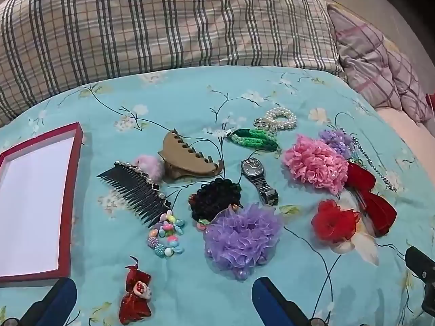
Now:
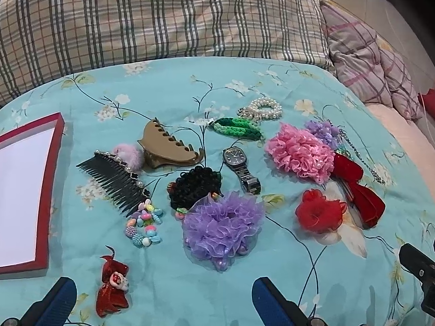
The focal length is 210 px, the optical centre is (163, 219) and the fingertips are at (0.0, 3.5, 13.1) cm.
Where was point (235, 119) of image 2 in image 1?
[252, 130]
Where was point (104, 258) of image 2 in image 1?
[128, 268]
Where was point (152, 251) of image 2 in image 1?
[174, 261]
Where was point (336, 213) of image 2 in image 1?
[350, 222]
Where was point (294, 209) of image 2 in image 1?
[310, 219]
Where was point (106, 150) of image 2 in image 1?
[126, 161]
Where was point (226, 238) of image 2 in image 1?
[247, 249]
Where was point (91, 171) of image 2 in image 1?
[112, 182]
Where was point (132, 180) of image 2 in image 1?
[153, 191]
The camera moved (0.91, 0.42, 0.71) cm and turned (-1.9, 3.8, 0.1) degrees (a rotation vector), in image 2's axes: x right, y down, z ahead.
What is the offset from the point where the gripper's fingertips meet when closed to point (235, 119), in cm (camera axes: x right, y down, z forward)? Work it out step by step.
In image 1: (252, 130)
Lens distortion: too large to triangulate
Estimated depth ≈ 27.9 cm
Right of the camera ≈ 10.9 cm
Down from the camera ≈ -15.1 cm
From the fingertips = (right, down, depth) - fingertips = (10.9, -15.1, 27.9) - (0.0, 3.5, 13.1) = (10.9, -18.6, 14.8) cm
Between the fingers? no
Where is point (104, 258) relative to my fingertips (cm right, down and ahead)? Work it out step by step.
In image 1: (128, 268)
Lens distortion: small
With the camera's turn undone = (128, 268) rotated by (1.9, -3.8, -0.1) degrees = (114, 261)
Disparity in x = 114 - 104 = 10 px
Pixels from centre = 114 - 163 = -49 px
Depth = (focal length × move right - pixels from centre × move ahead) / disparity = (210 × 0.91 - (-49) × 0.71) / 10 = (191.1 - (-34.79)) / 10 = 225.89 / 10 = 22.6 cm
Right of the camera ≈ -6.7 cm
Down from the camera ≈ 4.4 cm
From the fingertips = (right, down, depth) - fingertips = (-6.7, 4.4, 22.6) - (0.0, 3.5, 13.1) = (-6.7, 0.9, 9.5) cm
Between the fingers? no
